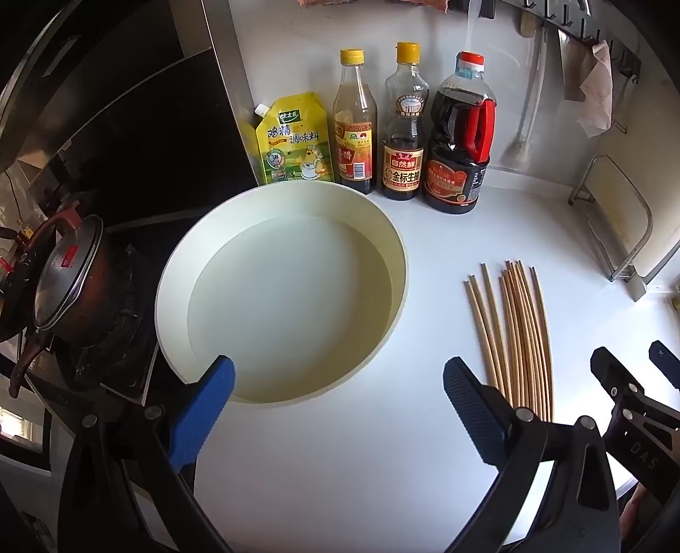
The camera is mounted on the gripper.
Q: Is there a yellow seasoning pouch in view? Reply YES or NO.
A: YES
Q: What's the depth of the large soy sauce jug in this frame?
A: 296 mm
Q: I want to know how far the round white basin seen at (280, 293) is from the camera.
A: 308 mm
